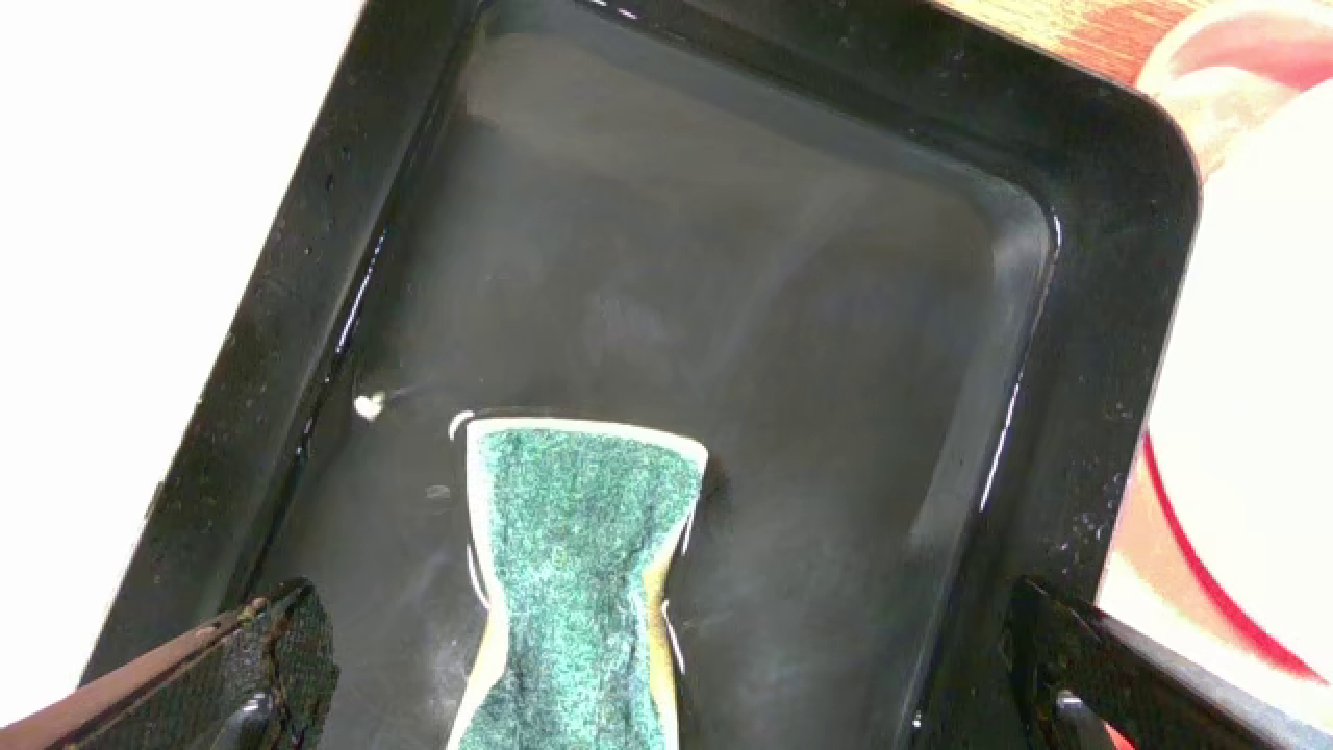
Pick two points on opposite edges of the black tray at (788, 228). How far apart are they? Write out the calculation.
Physical span ~ 19.9 cm
Edge pixels: (215, 371), (1152, 377)
Span in the image = sqrt((1152 - 215)**2 + (377 - 371)**2) = 937 px
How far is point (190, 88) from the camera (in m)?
0.169
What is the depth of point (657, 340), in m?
0.176
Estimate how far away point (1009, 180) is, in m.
0.188
